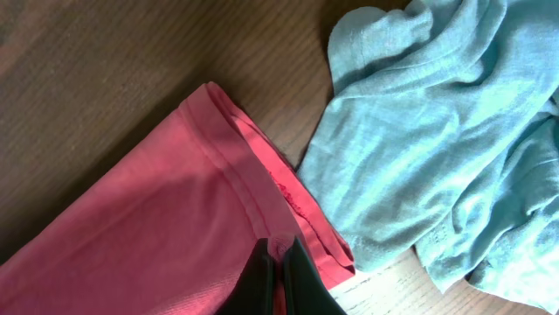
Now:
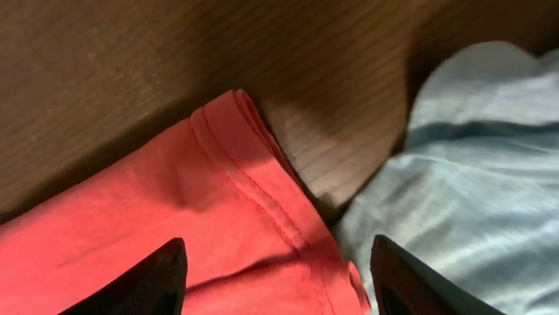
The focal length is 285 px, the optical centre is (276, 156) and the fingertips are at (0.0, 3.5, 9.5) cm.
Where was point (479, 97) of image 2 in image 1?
[355, 43]
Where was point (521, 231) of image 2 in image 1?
[431, 137]
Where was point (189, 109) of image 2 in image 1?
[175, 103]
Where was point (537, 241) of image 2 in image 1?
[445, 141]
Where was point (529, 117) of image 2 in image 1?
[392, 49]
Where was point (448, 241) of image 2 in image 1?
[385, 158]
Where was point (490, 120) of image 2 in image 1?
[375, 59]
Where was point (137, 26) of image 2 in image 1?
[131, 53]
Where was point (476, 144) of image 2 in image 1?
[372, 77]
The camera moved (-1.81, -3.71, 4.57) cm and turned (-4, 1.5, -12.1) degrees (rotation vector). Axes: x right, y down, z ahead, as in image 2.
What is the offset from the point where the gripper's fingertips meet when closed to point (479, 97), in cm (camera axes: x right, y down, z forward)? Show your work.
Same point in image 1: (355, 43)
Lens distortion: small
Without the rotation = (355, 43) rotated by (4, -1.5, 12.1) degrees = (374, 39)
Parallax in x = 374 - 479 = -105 px
Pixels from centre = 374 - 276 = 98 px
Depth = (focal length * move right - pixels from centre * move ahead) / parallax = (285 * (-1.81) - 98 * 4.57) / (-105) = (-515.85 - 447.86) / (-105) = -963.71 / (-105) = 9.2 cm
Right of the camera = (x - centre x) * depth / focal length = (479 - 276) * 9.2 / 285 = 6.6 cm
Down from the camera = (y - centre y) * depth / focal length = (97 - 156) * 9.2 / 285 = -1.9 cm
Offset = (right, down, depth) - fingertips = (6.6, -1.9, 9.2) - (0.0, 3.5, 9.5) = (6.6, -5.4, -0.3) cm
If I closed now, would that point be between the fingertips? no
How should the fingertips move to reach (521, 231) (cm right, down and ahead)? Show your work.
Same point in image 1: (431, 137)
Lens distortion: small
Without the rotation = (431, 137) rotated by (4, -1.5, 12.1) degrees = (425, 149)
Parallax in x = 425 - 521 = -96 px
Pixels from centre = 425 - 276 = 149 px
Depth = (focal length * move right - pixels from centre * move ahead) / parallax = (285 * (-1.81) - 149 * 4.57) / (-96) = (-515.85 - 680.93) / (-96) = -1196.78 / (-96) = 12.5 cm
Right of the camera ~ 10.9 cm
Down from the camera ~ 3.3 cm
Offset = (right, down, depth) - fingertips = (10.9, 3.3, 12.5) - (0.0, 3.5, 9.5) = (10.9, -0.2, 3.0) cm
If I closed now, would that point be between the fingertips? no
